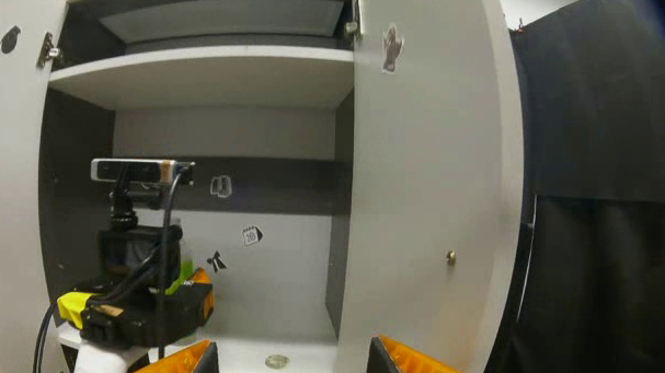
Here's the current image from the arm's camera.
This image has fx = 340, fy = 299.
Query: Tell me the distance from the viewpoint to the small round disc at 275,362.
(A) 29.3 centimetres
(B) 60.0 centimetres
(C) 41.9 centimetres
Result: C
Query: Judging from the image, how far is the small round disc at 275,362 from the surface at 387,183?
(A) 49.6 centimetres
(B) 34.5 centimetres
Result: B
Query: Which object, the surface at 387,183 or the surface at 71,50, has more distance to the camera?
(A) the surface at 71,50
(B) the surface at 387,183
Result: A
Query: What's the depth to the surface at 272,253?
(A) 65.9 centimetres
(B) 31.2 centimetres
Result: A
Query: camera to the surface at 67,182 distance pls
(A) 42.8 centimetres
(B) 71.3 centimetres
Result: A
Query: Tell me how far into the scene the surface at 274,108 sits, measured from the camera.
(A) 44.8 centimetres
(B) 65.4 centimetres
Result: B
